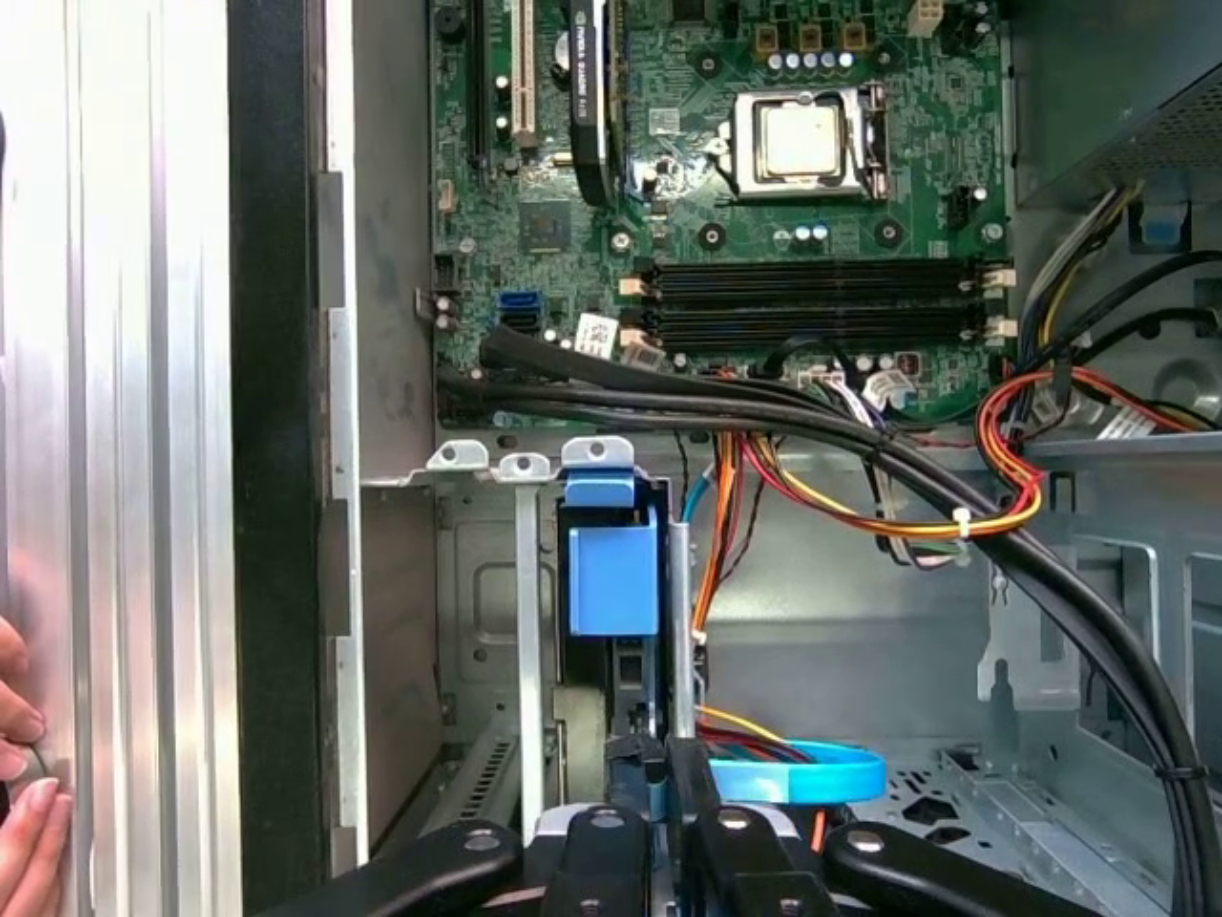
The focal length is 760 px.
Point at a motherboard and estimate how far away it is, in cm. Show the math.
Position in the image: (764, 191)
Endpoints: (434, 209), (1005, 209)
Span in pixels = 1005 - 434 = 571 px
True span ≈ 24.4 cm
Distance from the camera = focal length × true span / span in pixels = 760 × 24.4 / 571 = 32.5 cm
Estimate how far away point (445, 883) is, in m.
0.095
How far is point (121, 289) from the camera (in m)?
0.349
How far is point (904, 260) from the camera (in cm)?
31.5
